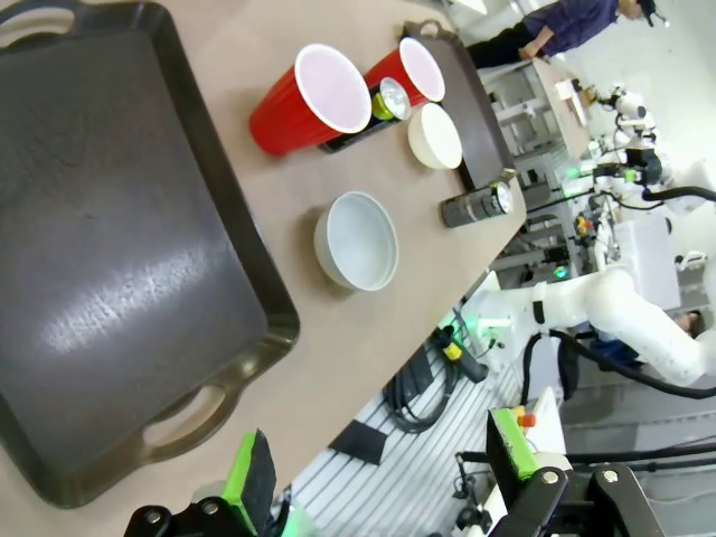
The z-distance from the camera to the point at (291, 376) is 427 mm.
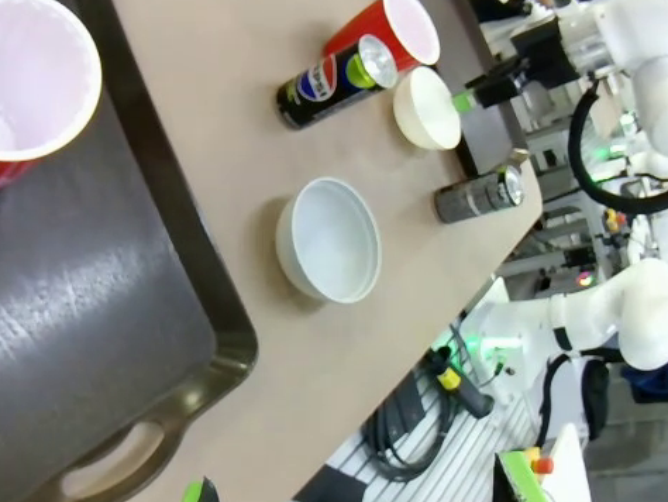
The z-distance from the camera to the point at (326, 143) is 550 mm.
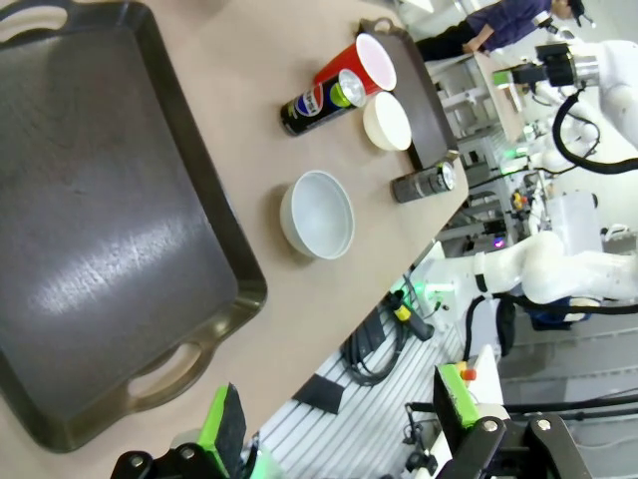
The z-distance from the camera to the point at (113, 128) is 311 mm.
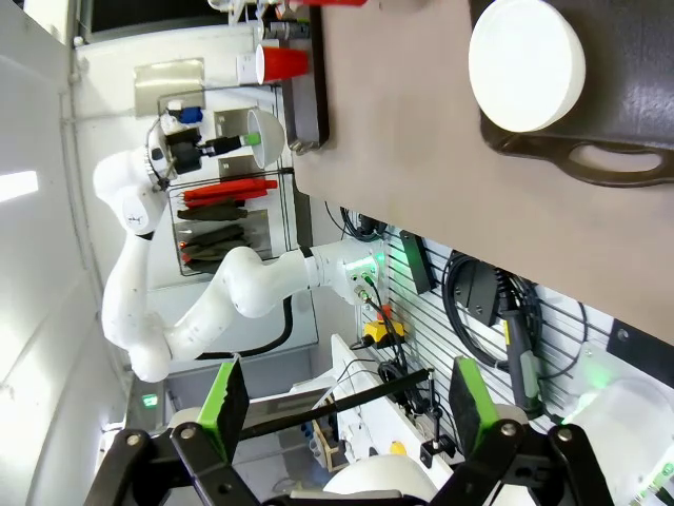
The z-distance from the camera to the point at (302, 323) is 4942 mm.
